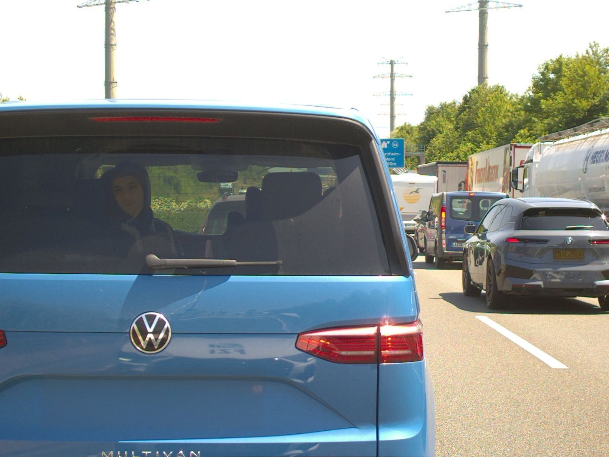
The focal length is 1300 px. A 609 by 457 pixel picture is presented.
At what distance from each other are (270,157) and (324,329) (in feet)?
1.91

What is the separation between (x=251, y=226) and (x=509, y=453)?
4.28 m

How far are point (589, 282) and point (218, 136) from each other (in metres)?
14.9

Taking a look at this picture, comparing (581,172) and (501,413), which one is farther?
(581,172)

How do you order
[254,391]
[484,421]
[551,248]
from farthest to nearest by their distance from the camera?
[551,248], [484,421], [254,391]

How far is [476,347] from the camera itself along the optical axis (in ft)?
46.3

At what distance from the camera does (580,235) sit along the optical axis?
60.6ft

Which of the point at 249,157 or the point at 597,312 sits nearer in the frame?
the point at 249,157

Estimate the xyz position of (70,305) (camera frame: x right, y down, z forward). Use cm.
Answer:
(-73, 24, 409)

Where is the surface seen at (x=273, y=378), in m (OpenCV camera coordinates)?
(-0.10, 0.47, 4.06)

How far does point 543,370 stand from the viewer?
1222 cm

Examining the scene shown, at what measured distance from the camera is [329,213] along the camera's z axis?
13.8ft

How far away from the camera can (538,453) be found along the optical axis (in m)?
7.99

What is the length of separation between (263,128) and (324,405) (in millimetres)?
891

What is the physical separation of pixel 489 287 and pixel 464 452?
14302 millimetres

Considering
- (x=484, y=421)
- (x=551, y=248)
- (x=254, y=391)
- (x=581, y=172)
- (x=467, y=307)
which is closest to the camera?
(x=254, y=391)

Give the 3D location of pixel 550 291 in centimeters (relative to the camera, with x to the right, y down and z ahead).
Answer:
(351, 89, 1858)

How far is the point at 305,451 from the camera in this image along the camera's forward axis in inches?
163

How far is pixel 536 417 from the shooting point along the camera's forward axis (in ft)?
31.3

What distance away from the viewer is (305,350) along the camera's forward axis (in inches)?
161

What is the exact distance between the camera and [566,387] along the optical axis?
11.0 metres

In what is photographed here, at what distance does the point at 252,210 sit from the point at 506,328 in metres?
12.7

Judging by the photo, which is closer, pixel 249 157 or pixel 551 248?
pixel 249 157
